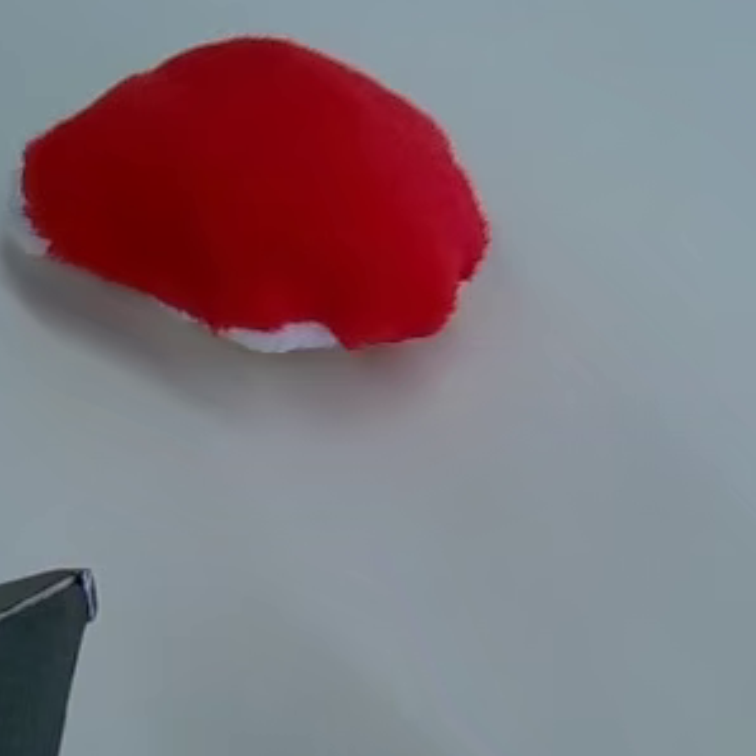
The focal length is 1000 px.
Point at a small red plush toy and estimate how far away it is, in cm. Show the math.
Location: (257, 186)
Opposite edges: (86, 109), (462, 282)
Apparent span = √((462 - 86)² + (282 - 109)²) = 414 px
True span ≈ 8.1 cm
Distance from the camera = focal length · true span / apparent span = 1000 · 8.1 / 414 = 19.6 cm
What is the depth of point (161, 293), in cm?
19.3
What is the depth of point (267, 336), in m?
0.191
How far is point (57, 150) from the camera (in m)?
0.195
